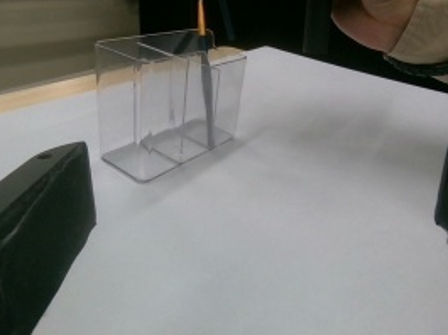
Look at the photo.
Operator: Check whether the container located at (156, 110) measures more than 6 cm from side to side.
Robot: yes
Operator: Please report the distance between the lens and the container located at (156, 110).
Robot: approx. 27.1 cm
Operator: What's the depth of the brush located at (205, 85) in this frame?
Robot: approx. 30.5 cm
